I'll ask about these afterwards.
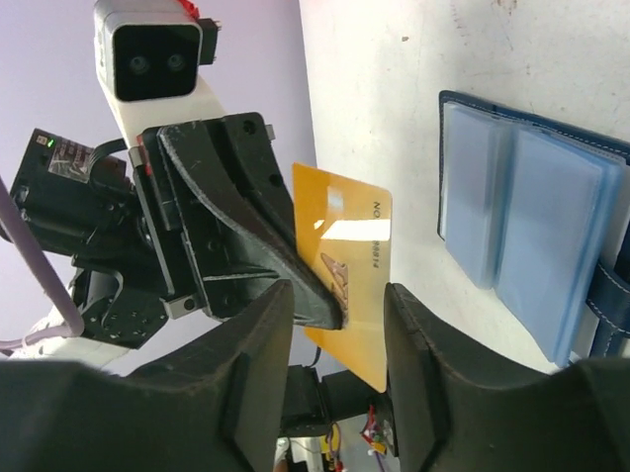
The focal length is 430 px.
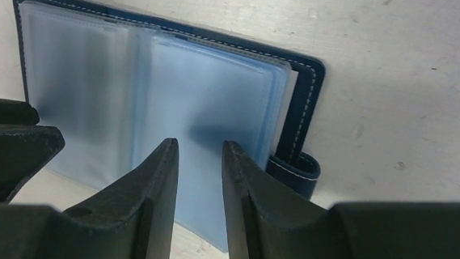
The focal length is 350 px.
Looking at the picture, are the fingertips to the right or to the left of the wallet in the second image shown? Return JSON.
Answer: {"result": "right"}
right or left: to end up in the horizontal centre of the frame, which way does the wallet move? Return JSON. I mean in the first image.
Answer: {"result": "left"}
